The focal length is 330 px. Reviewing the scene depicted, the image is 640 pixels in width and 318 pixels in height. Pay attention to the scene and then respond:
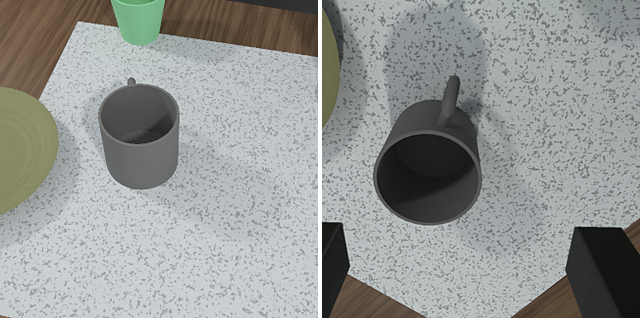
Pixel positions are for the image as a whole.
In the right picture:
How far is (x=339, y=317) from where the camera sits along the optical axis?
45.7 cm

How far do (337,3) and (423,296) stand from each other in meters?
0.371

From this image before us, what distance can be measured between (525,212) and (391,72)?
221 millimetres

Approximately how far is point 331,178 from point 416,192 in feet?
0.360

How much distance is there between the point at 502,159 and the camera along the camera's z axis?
36.5 centimetres

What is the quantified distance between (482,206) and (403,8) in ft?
0.747

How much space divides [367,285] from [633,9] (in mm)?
443

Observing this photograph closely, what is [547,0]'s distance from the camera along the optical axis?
0.299 metres

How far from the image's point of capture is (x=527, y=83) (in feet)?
1.085

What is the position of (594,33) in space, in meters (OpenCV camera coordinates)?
(0.106, -0.118, 0.315)

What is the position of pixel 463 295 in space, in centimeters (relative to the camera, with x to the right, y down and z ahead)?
(-2.5, 19.0, 45.3)

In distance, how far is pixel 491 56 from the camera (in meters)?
0.317

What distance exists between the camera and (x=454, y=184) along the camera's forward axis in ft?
1.112

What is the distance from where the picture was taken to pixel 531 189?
38.4 cm

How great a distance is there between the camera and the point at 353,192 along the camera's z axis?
371mm

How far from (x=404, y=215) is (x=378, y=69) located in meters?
0.144

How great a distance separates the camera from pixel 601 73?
0.332 meters

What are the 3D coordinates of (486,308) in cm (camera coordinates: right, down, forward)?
(0.7, 21.3, 46.6)
